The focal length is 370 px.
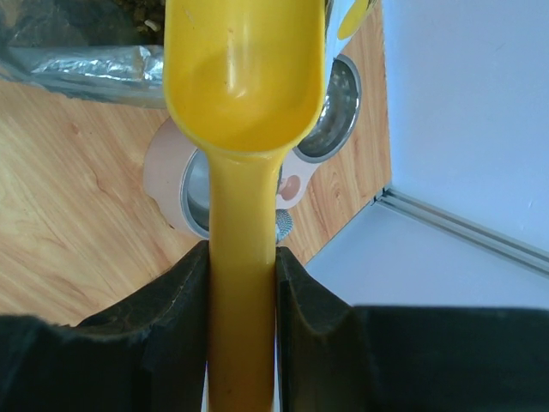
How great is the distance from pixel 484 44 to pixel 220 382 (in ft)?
1.78

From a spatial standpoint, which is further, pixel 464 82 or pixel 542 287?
pixel 542 287

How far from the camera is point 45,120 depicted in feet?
0.97

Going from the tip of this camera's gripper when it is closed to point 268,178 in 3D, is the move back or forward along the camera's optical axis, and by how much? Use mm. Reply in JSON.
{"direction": "back", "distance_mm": 22}

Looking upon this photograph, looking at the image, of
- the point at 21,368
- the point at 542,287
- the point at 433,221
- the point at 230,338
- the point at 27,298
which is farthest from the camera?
the point at 433,221

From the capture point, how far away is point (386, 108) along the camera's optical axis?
0.64 m

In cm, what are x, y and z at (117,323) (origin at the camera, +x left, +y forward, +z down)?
(3.0, 6.9, 2.2)

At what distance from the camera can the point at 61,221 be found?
33.7 cm

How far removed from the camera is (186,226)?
1.248 ft

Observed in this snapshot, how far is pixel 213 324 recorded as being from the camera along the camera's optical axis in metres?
0.12

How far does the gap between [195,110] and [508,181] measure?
0.61m

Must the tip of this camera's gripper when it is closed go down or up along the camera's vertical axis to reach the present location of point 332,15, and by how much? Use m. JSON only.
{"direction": "up", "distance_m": 0.097}

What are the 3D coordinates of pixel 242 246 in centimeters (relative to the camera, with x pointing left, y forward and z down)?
(1.1, 11.9, 1.3)

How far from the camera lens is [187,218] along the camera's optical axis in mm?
374

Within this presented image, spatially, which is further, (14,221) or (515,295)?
(515,295)

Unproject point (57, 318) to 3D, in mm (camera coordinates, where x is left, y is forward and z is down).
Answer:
(226, 372, 117)

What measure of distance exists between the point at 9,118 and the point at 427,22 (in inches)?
20.46

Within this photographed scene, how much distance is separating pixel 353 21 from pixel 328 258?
614 millimetres

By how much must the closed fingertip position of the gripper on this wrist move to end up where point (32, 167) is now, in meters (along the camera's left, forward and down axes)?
(0.195, 0.154, -0.050)

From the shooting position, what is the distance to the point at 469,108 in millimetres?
558

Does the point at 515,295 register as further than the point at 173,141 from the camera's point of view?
Yes

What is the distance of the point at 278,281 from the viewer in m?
0.10

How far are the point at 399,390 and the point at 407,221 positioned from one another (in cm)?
78.9

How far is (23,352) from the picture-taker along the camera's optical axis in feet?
0.11

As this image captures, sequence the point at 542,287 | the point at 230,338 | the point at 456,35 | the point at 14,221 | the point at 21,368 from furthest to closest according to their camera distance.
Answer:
the point at 542,287
the point at 456,35
the point at 14,221
the point at 230,338
the point at 21,368

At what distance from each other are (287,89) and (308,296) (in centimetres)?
8.1

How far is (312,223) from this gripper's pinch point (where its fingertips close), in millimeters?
483
